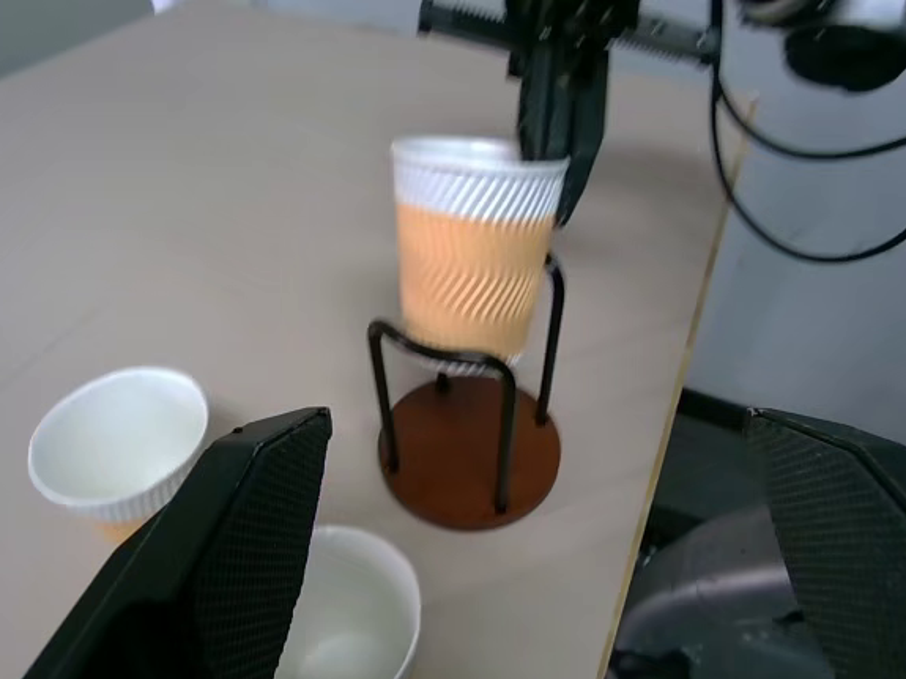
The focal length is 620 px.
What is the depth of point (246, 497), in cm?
7.0
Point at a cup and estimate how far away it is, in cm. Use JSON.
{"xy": [117, 445], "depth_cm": 29.5}
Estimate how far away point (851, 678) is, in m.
0.075
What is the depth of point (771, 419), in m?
0.098
